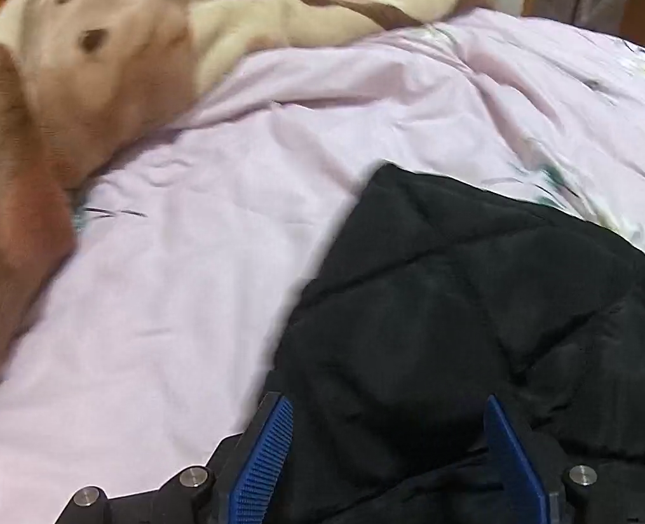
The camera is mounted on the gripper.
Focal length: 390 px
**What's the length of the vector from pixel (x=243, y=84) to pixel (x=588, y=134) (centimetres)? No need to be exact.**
The distance is about 49 cm.

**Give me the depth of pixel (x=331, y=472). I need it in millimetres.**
I'd estimate 147 mm.

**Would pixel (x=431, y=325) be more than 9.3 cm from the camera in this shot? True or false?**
True

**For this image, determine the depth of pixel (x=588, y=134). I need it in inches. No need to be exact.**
The camera is 17 in from pixel (x=588, y=134).

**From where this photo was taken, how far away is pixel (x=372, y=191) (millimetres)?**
Somewhere near 210 mm.

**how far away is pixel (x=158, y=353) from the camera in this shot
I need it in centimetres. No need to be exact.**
Depth: 30 cm.

